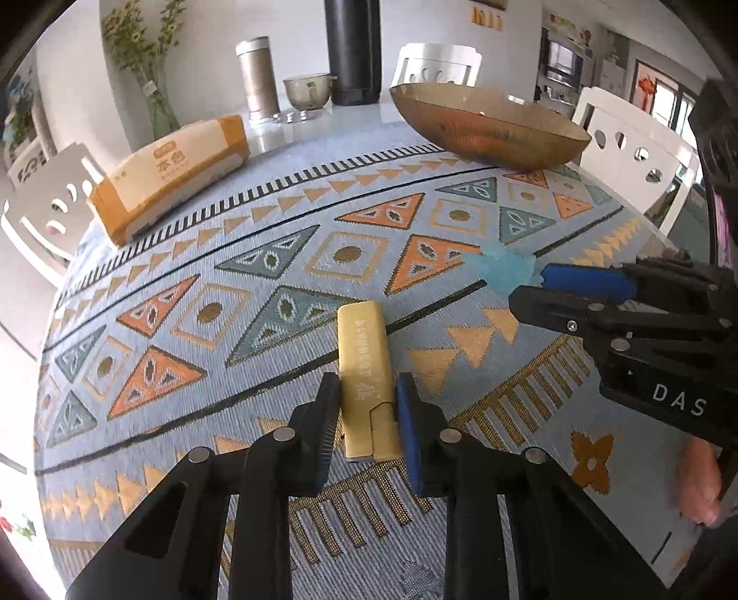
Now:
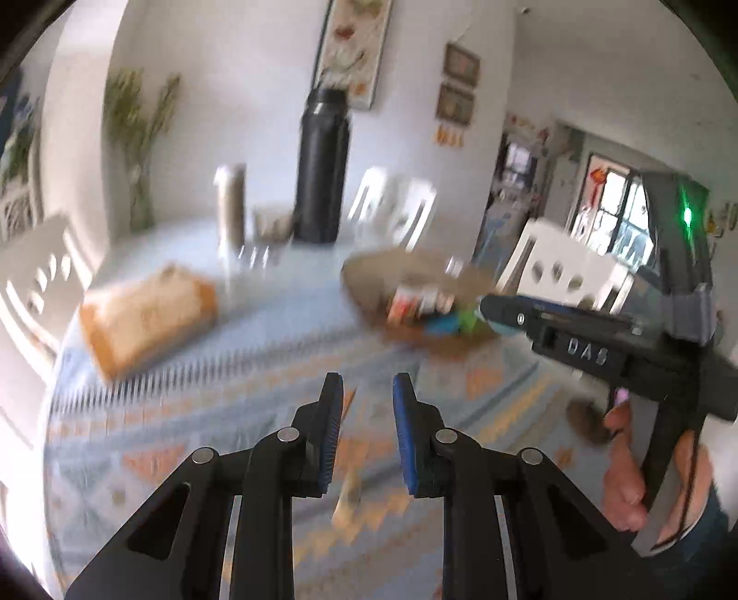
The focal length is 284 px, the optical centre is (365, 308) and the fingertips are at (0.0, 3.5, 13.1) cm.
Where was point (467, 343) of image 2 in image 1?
[545, 164]
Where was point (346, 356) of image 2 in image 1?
[406, 169]
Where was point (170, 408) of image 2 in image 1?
[183, 246]
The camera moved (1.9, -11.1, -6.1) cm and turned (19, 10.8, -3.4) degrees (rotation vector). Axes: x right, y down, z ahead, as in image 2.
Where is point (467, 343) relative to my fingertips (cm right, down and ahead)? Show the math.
In image 1: (545, 164)
Lens distortion: too large to triangulate
Estimated depth ≈ 33.6 cm
Right of the camera ≈ 12.6 cm
Down from the camera ≈ 4.4 cm
From the fingertips = (right, down, depth) - fingertips = (12.6, 4.4, 33.6) - (0.0, 3.5, 13.1) = (12.6, 0.9, 20.5) cm
Would the fingertips close on that exact spot? no
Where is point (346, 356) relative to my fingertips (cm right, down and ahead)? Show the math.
In image 1: (406, 169)
Lens distortion: too large to triangulate
Estimated depth ≈ 37.0 cm
Right of the camera = (x - centre x) · depth / focal length = (346 - 365) · 37.0 / 284 = -2.5 cm
Down from the camera = (y - centre y) · depth / focal length = (356 - 308) · 37.0 / 284 = 6.3 cm
From the fingertips = (right, down, depth) - fingertips = (-2.5, 6.3, 37.0) - (0.0, 3.5, 13.1) = (-2.5, 2.8, 23.9) cm
Would the fingertips close on that exact spot? no
